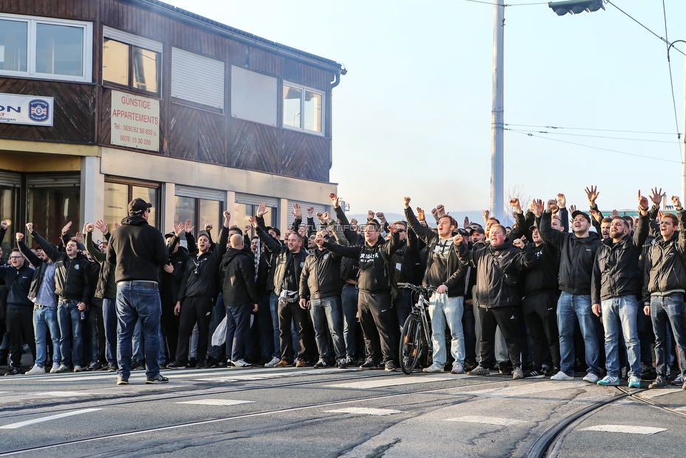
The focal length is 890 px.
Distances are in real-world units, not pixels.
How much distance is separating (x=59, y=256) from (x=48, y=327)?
1234 mm

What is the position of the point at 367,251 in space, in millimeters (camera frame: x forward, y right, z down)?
(13284, 366, 344)

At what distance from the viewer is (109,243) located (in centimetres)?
1101

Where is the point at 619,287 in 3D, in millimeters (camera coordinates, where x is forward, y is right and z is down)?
(11096, 3460, 731)

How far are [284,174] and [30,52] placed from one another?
834 cm

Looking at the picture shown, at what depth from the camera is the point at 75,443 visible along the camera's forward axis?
6410mm

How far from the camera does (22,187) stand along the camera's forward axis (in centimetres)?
2130

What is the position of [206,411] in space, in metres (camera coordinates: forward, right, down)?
(8.03, -1.24, 1.66)

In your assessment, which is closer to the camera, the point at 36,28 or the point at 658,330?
the point at 658,330

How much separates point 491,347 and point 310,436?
6.08 meters

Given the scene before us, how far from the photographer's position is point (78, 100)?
20.6m

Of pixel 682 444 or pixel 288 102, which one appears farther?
pixel 288 102

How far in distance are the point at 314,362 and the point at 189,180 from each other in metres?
10.1

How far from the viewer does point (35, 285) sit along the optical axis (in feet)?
48.9

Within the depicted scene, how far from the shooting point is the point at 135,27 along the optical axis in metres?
21.9

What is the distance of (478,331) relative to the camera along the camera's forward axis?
41.2ft

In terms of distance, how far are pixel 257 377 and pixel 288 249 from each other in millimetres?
3185

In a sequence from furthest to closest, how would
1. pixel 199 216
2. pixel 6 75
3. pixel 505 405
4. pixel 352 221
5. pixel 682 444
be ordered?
pixel 199 216 > pixel 6 75 > pixel 352 221 > pixel 505 405 > pixel 682 444

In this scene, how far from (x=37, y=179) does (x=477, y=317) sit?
1294 centimetres

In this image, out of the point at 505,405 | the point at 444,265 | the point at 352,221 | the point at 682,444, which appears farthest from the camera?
the point at 352,221

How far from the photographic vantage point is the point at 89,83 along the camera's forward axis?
68.0ft

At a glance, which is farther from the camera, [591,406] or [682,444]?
[591,406]

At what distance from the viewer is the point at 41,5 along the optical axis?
20446 mm
